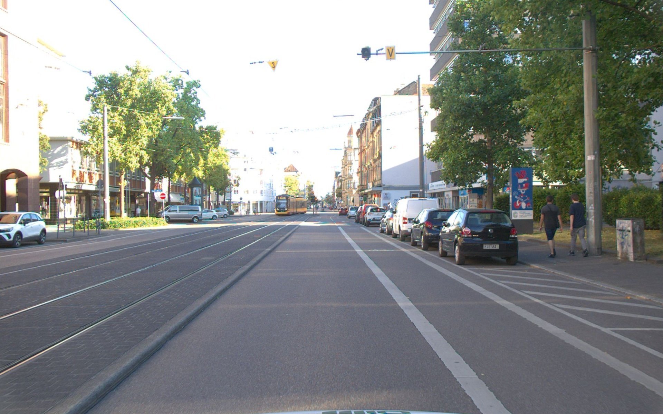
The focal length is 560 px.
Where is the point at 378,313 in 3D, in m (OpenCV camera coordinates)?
(0.64, 1.59, 8.47)

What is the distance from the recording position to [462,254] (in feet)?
49.0

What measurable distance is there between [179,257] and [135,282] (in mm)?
5939

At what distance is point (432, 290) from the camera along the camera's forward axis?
10.6m

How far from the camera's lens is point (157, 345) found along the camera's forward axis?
20.7 feet

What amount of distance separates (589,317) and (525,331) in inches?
61.6

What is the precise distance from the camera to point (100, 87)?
55.0 meters

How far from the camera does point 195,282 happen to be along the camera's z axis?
38.0 feet

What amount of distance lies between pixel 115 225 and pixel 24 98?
18.9 meters

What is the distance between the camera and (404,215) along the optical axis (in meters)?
25.5

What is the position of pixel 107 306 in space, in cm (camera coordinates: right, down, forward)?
(-369, 159, 899)

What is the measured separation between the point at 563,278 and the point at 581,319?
4.44 metres

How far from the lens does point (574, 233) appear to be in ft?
53.8

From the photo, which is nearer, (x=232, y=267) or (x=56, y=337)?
(x=56, y=337)

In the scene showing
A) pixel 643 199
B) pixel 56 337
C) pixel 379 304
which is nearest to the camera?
pixel 56 337

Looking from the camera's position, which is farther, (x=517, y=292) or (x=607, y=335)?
(x=517, y=292)

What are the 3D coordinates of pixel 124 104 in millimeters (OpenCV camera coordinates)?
(-20782, -9271, 54567)

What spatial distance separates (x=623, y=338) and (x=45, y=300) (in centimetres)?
977

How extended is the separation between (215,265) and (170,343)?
349 inches

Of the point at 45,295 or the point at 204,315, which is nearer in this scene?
the point at 204,315

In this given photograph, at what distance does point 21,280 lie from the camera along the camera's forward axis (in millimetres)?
12848

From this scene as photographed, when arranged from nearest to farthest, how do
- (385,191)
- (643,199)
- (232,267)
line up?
(232,267) → (643,199) → (385,191)

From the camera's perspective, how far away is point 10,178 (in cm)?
3439
